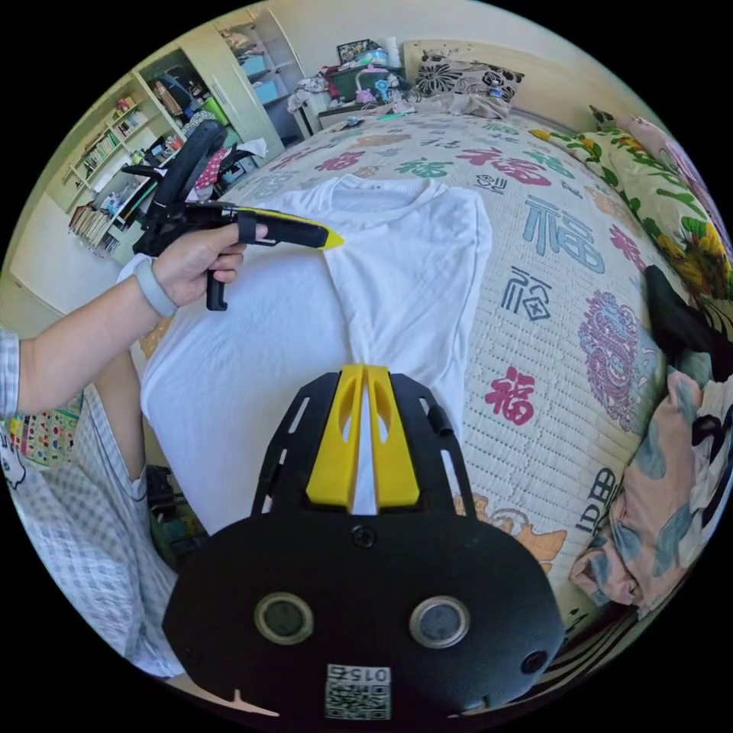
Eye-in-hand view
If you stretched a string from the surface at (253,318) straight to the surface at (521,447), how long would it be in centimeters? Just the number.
33.7
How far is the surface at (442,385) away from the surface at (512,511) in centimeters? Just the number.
13.2
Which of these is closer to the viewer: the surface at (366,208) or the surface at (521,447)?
surface at (521,447)
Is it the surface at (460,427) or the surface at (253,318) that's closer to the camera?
surface at (460,427)
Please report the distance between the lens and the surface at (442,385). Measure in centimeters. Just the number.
18.4
